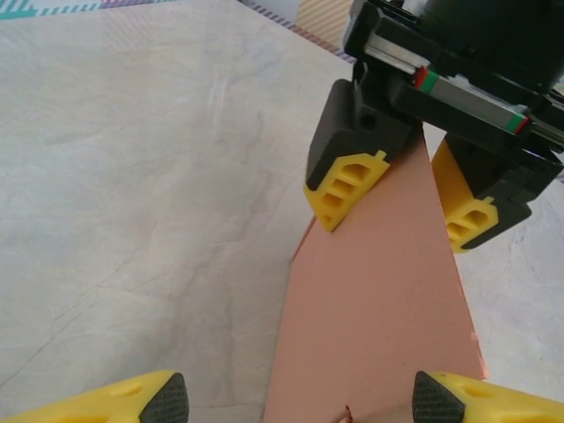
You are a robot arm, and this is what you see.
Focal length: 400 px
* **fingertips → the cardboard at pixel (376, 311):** 0.04 m
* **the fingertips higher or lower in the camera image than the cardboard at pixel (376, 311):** lower
